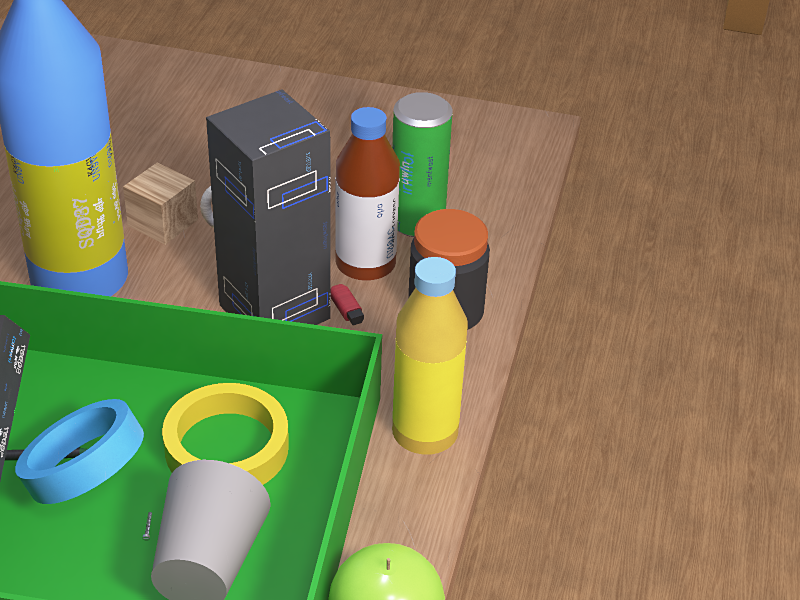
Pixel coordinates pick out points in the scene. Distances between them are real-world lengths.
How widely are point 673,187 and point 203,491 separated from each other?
1585 millimetres

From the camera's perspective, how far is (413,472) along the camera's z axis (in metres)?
1.141

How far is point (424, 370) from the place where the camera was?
109.2 cm

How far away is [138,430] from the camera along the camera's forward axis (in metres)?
1.084

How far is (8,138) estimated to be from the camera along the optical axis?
1.167 meters

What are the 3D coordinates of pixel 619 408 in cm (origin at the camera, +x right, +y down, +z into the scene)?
(31.5, 15.6, 205.6)

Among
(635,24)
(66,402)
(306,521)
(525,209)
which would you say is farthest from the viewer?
(635,24)

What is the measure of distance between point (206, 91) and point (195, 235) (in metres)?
0.241

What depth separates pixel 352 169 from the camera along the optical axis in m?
1.236

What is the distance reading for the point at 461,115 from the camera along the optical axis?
4.957ft

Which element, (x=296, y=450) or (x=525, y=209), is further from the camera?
(x=525, y=209)

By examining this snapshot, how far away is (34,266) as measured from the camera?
125.5 cm

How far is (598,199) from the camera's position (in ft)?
7.929

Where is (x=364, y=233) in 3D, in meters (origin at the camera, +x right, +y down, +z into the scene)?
(-0.032, -0.059, 1.274)

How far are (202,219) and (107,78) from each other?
0.878 ft

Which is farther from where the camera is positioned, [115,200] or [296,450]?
[115,200]

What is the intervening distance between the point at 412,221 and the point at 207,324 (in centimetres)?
25.8
